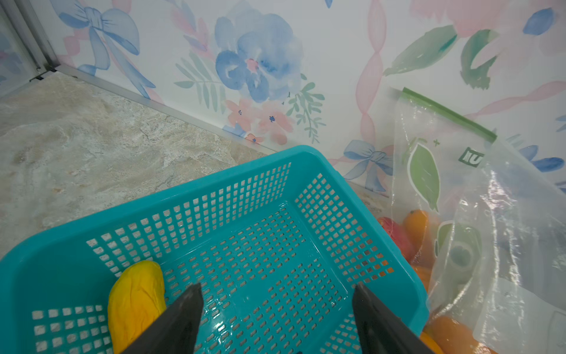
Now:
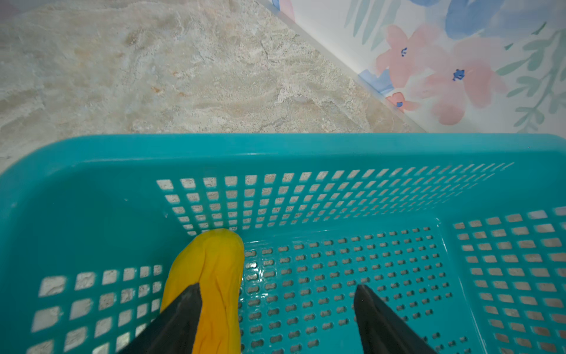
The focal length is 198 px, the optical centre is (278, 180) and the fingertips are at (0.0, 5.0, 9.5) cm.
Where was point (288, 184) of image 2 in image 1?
[169, 216]
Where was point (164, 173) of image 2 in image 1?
[88, 237]
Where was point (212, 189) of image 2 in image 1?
[123, 235]
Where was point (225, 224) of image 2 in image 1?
[141, 257]
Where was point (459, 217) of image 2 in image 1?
[294, 195]
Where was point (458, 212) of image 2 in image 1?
[292, 193]
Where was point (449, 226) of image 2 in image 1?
[293, 202]
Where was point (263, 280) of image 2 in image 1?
[183, 284]
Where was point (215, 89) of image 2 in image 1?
[110, 173]
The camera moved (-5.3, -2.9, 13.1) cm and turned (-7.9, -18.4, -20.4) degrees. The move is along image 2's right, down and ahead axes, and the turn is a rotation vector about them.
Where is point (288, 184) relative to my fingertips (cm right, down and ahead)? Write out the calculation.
In image 1: (169, 216)
Lens distortion: small
Without the rotation = (169, 216) rotated by (7.9, 18.4, 20.4) degrees = (240, 161)
Parallax in x = 240 - 288 = -48 px
Pixels from centre = 240 - 278 = -38 px
Depth = (focal length * move right - pixels from centre * move ahead) / parallax = (198 * (-5.3) - (-38) * 13.1) / (-48) = (-1049.4 - (-497.8)) / (-48) = -551.6 / (-48) = 11.5 cm
Right of the camera = (x - centre x) * depth / focal length = (288 - 278) * 11.5 / 198 = 0.6 cm
Down from the camera = (y - centre y) * depth / focal length = (184 - 180) * 11.5 / 198 = 0.2 cm
From the fingertips = (right, down, depth) - fingertips = (0.6, 0.2, 11.5) - (0.0, 5.0, 9.5) = (0.6, -4.8, 2.0) cm
If I closed now, would that point be between the fingertips? no
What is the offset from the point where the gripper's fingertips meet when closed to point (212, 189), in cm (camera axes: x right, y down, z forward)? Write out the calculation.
In image 1: (123, 235)
Lens distortion: small, but non-square pixels can throw off triangulation
Depth ~ 11.0 cm
Right of the camera = (x - centre x) * depth / focal length = (212 - 278) * 11.0 / 198 = -3.7 cm
Down from the camera = (y - centre y) * depth / focal length = (189 - 180) * 11.0 / 198 = 0.5 cm
From the fingertips = (right, down, depth) - fingertips = (-3.7, 0.5, 11.0) - (0.0, 5.0, 9.5) = (-3.7, -4.5, 1.5) cm
If I closed now, would that point be between the fingertips? no
